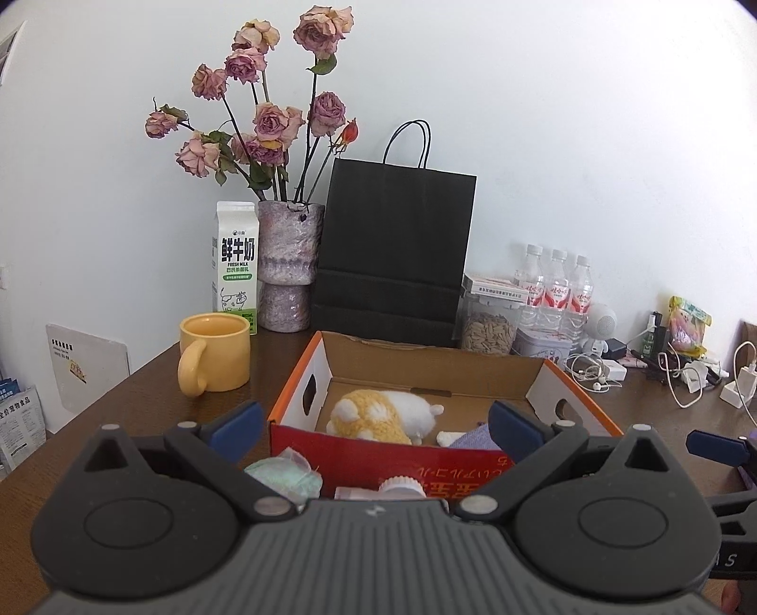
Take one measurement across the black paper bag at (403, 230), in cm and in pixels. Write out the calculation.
Actual size ~ 24.8 cm
Edge pixels: (324, 219), (466, 240)
Apparent size = sqrt((466 - 324)**2 + (240 - 219)**2) = 144 px
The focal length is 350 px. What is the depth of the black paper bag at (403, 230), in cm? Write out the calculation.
Depth = focal length * actual size / apparent size = 350 * 24.8 / 144 = 60.3 cm
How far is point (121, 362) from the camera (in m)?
0.811
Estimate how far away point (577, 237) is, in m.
0.675
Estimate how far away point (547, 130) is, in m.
0.618
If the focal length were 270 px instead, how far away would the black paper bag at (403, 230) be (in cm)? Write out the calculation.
Depth = focal length * actual size / apparent size = 270 * 24.8 / 144 = 46.5 cm
